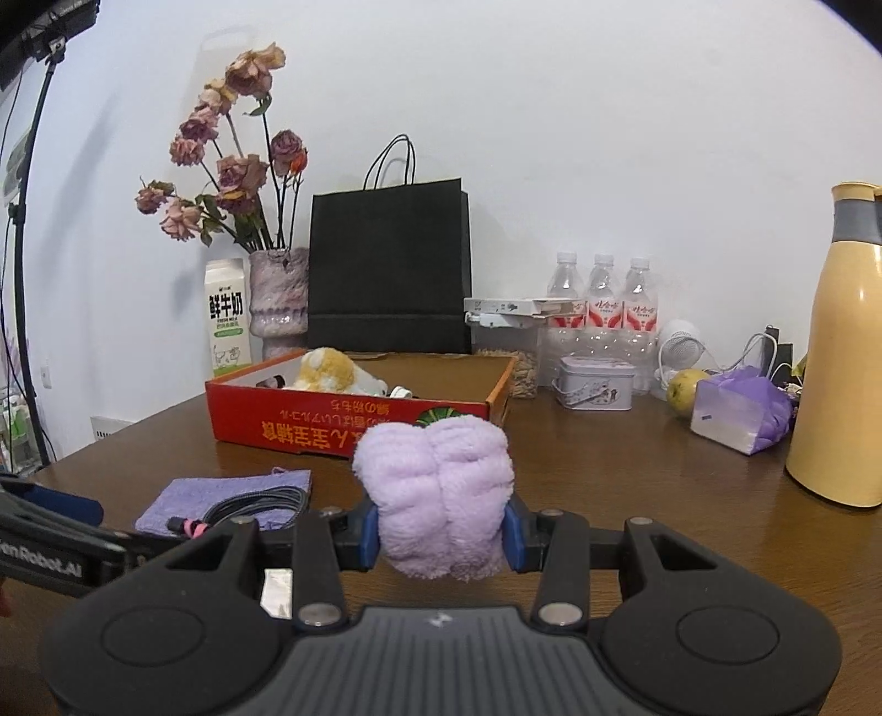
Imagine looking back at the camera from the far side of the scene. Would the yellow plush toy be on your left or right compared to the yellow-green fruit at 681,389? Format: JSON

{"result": "right"}

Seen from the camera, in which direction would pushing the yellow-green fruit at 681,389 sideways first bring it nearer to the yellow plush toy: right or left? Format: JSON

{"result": "left"}

